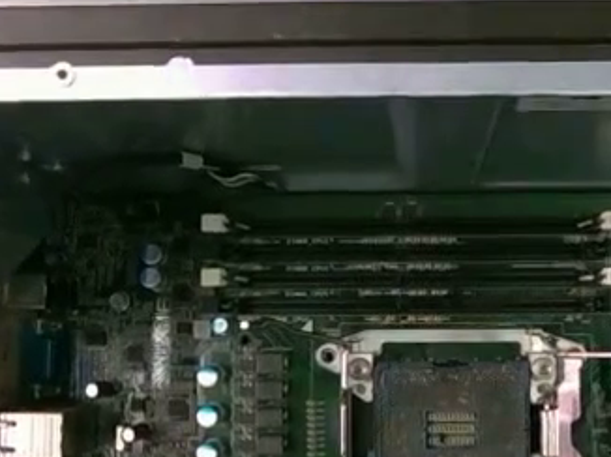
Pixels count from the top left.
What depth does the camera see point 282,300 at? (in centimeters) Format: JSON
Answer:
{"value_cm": 29.0}
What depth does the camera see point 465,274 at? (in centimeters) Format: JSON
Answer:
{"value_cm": 28.0}
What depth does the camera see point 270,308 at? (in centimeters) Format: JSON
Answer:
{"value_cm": 29.0}
